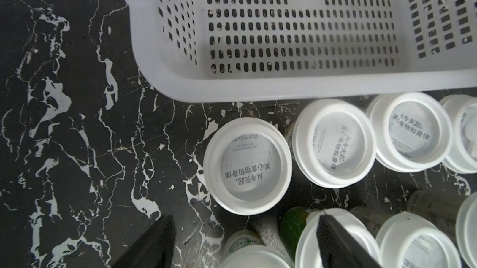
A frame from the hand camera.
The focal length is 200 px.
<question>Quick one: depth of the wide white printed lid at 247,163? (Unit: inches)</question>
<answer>Close to 6.4 in.</answer>
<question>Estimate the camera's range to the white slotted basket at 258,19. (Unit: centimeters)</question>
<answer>24.0 cm, roughly.</answer>
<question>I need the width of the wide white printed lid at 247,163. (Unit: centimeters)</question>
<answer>6.9 cm</answer>
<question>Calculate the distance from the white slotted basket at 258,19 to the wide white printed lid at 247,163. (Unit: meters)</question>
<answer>It's about 0.165 m.</answer>
